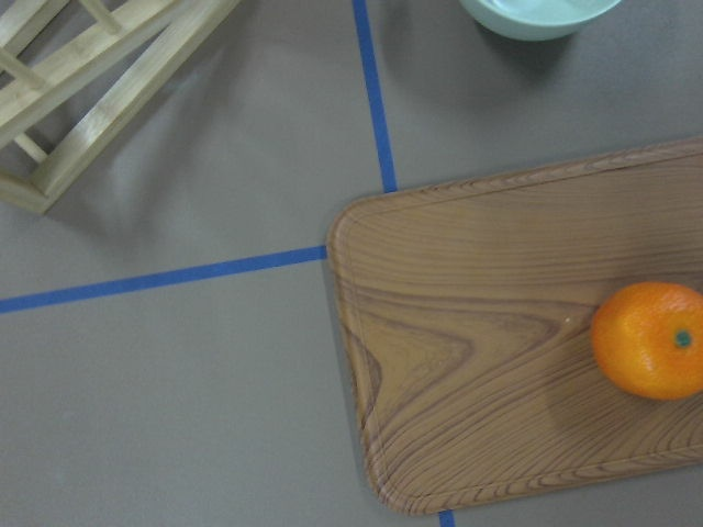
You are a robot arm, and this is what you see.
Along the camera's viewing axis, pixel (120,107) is 37.0cm out.
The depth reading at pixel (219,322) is 37.9cm.
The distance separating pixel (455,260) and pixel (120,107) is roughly 26.8cm.
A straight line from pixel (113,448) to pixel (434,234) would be 28.3cm long.
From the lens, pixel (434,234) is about 38.0cm away.
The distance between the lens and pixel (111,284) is 38.1cm.
